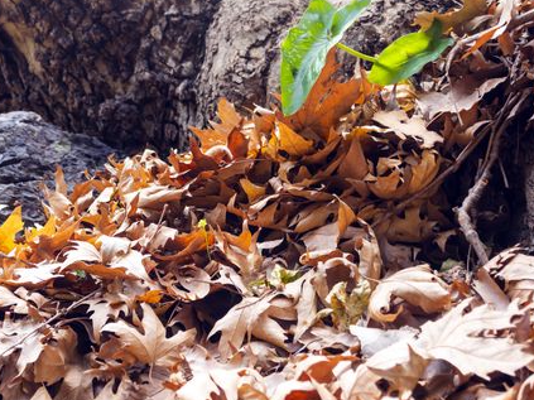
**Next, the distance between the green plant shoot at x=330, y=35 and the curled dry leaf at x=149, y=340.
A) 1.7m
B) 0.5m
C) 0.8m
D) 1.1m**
B

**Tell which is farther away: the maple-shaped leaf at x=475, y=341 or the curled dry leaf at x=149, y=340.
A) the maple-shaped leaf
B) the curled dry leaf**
B

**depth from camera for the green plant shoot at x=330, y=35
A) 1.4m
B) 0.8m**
A

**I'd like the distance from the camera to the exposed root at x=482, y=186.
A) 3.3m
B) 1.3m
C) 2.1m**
B

